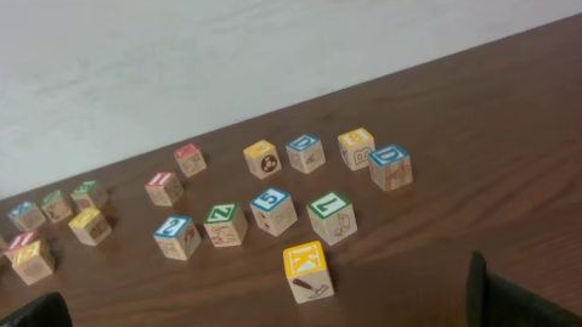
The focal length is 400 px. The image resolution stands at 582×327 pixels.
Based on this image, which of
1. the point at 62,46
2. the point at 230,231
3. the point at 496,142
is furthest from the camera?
the point at 62,46

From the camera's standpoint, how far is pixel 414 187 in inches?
15.04

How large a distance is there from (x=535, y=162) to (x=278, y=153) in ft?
0.882

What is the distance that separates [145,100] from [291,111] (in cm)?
22.1

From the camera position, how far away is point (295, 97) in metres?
0.617

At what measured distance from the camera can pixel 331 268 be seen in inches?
12.70

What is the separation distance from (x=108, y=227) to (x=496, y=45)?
597 millimetres

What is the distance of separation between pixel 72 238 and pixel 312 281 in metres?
0.332

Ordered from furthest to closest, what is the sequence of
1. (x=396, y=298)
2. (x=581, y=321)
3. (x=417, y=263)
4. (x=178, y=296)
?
1. (x=178, y=296)
2. (x=417, y=263)
3. (x=396, y=298)
4. (x=581, y=321)

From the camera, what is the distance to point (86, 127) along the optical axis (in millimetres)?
587

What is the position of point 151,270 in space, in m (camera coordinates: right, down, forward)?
(-0.137, 0.105, 0.374)

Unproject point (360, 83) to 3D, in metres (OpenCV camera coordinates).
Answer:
(0.105, -0.123, 0.623)

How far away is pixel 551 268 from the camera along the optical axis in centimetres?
27.7

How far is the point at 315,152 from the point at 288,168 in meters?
0.042

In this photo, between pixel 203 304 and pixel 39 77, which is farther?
pixel 39 77

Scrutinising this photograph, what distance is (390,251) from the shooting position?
0.323 metres

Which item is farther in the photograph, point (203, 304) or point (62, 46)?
point (62, 46)

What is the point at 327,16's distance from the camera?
1.862 ft

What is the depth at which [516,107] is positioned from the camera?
45.3 cm

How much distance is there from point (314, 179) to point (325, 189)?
24 millimetres

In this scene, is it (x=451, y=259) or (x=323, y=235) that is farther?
(x=323, y=235)

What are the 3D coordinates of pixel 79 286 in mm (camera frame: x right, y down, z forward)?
(-216, 125, 381)

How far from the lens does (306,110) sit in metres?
0.593
